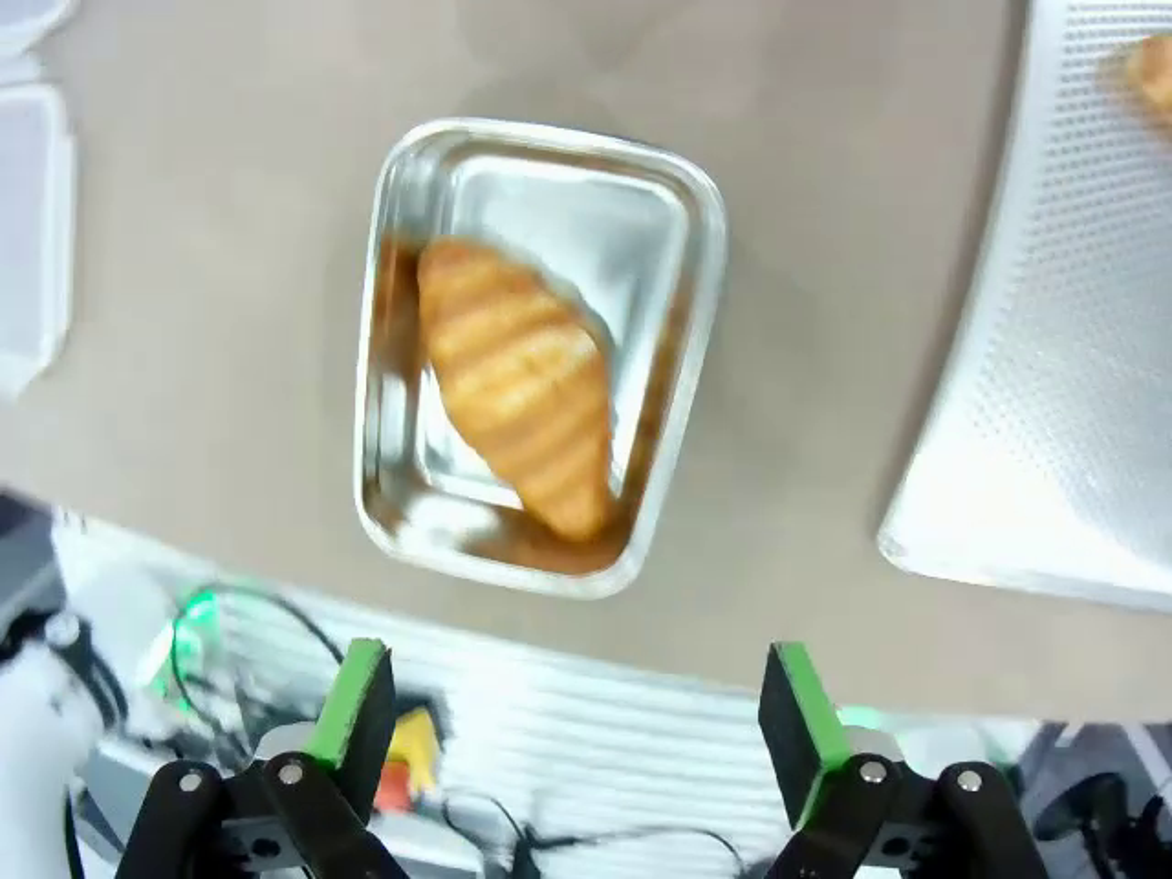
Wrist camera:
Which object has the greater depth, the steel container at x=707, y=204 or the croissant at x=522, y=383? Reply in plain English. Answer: In terms of distance to the camera, between the steel container at x=707, y=204 and the croissant at x=522, y=383 the larger belongs to the croissant.
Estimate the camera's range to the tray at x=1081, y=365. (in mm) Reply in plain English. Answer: The tray at x=1081, y=365 is at a depth of 271 mm.
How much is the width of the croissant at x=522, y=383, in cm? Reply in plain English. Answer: The width across the croissant at x=522, y=383 works out to 7.2 cm.
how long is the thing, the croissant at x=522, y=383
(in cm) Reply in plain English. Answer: The longest visible dimension of the croissant at x=522, y=383 is 12.8 cm.
